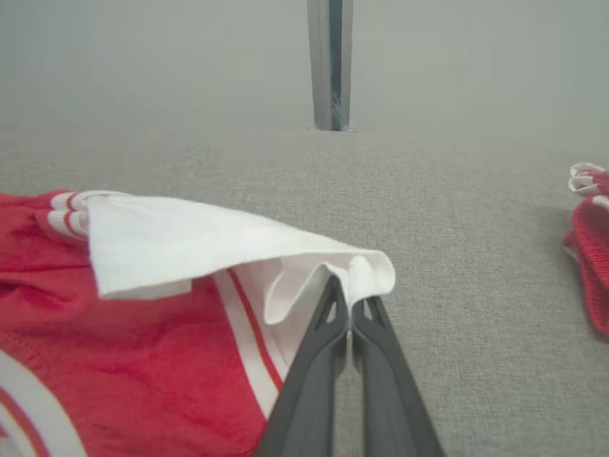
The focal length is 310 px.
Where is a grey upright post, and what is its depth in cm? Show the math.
Location: (323, 63)
Edges: (311, 65), (351, 65)
Size in pixels = 351 − 311 = 40 px
True size ≈ 7.2 cm
Depth = focal length × true size ÷ size in pixels = 310 × 7.2 ÷ 40 = 55.8 cm
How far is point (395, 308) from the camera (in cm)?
17.4
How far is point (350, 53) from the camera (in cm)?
55.1
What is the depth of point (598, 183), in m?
0.190
